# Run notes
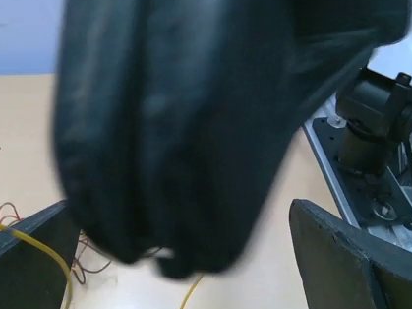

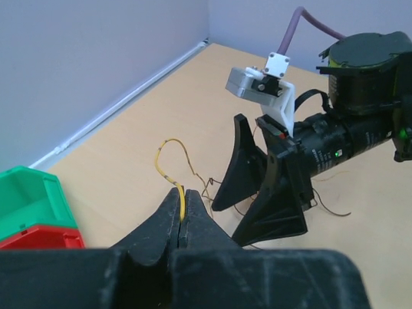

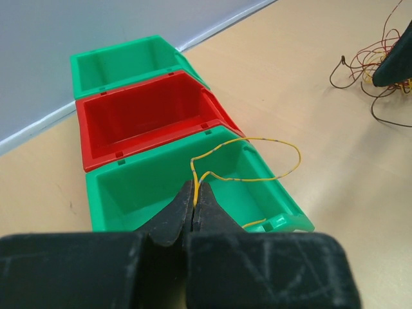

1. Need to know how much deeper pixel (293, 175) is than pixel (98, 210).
Around 10.7 centimeters.
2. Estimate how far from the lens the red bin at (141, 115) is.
Around 34.5 centimeters.
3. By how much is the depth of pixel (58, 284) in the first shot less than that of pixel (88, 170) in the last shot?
10.1 centimeters.
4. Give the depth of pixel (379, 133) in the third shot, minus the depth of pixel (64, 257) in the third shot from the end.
21.0 centimeters.
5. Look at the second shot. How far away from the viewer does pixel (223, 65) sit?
Around 79.6 centimeters.
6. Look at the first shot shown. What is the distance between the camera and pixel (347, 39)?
Around 8.2 centimeters.
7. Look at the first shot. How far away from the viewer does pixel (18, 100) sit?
Around 61.4 centimeters.
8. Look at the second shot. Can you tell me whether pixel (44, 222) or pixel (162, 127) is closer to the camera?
Pixel (44, 222).
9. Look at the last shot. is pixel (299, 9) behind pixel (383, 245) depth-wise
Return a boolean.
True
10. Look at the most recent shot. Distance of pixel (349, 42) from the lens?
Around 51.1 centimeters.
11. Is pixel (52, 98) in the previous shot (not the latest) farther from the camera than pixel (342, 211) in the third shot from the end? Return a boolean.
True
